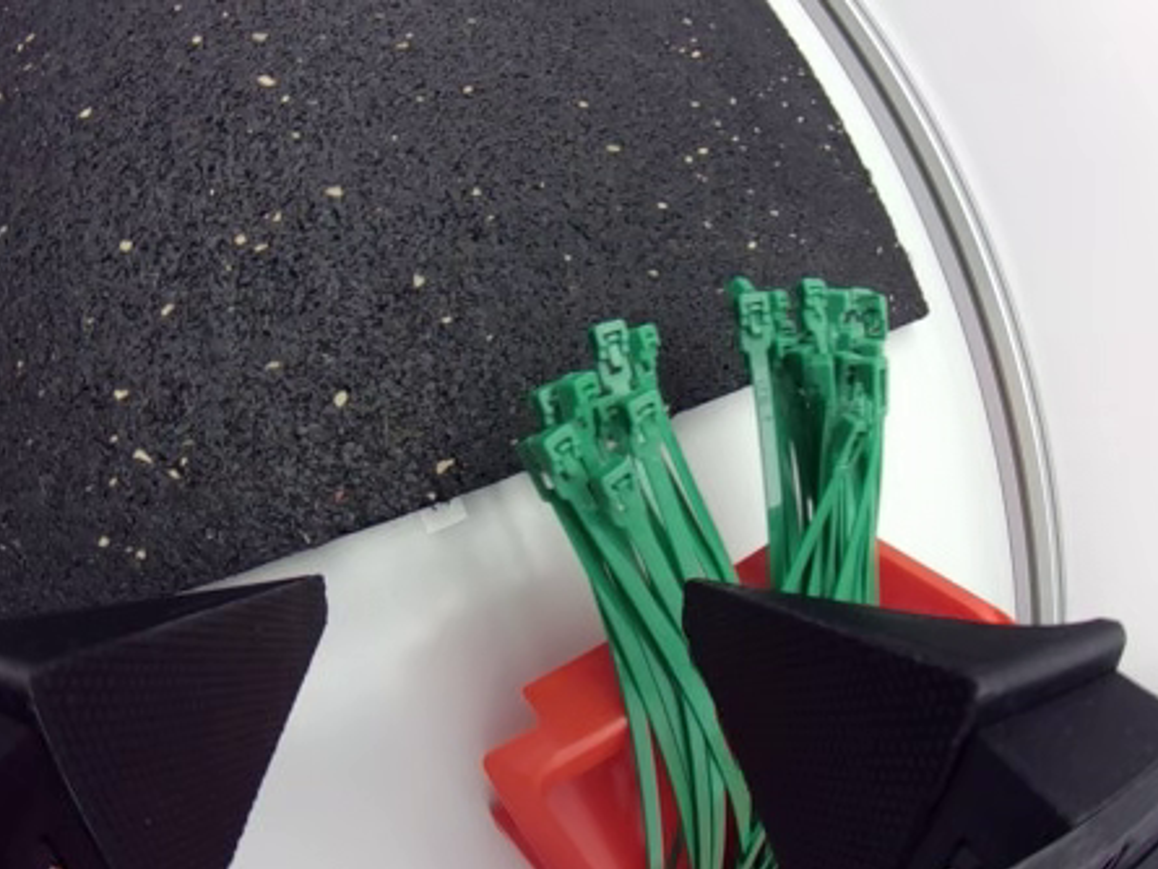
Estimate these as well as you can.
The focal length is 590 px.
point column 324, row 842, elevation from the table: 0.0 in
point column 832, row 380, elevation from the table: 3.8 in
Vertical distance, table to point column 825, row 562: 3.2 in
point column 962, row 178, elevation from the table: 1.3 in
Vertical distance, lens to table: 7.5 in
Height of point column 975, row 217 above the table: 1.3 in
